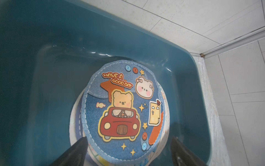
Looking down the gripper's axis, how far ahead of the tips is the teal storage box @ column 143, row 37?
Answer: Approx. 0.119 metres
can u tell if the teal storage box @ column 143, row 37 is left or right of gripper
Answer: Right
